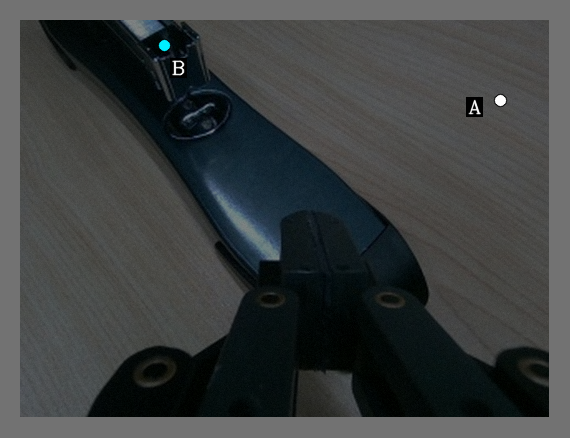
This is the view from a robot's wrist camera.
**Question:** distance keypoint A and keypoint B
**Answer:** 14.5 centimeters

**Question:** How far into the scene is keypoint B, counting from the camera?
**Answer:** 12.5 centimeters

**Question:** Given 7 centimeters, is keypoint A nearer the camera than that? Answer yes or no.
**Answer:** no

